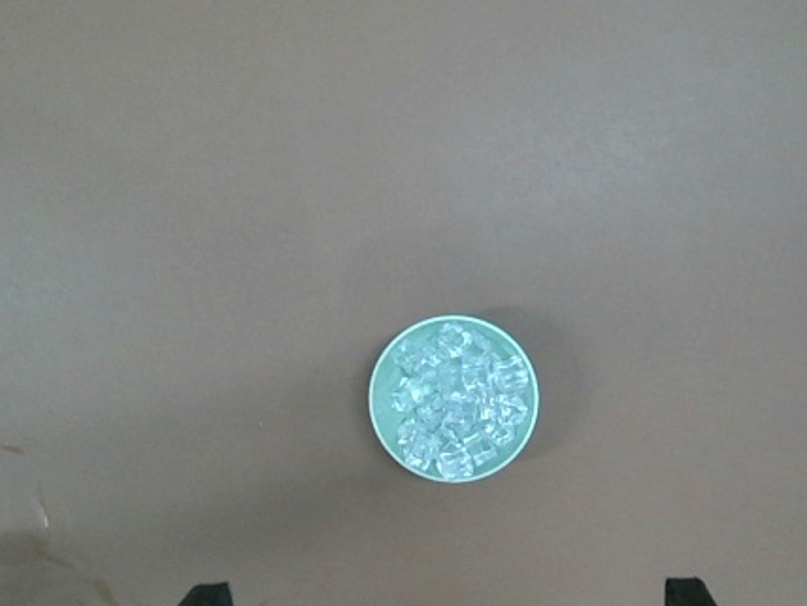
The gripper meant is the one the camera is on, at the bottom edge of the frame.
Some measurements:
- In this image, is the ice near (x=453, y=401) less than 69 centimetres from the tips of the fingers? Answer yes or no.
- Yes.
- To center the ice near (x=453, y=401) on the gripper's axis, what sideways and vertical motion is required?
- 2.2 centimetres to the left, 5.0 centimetres down.
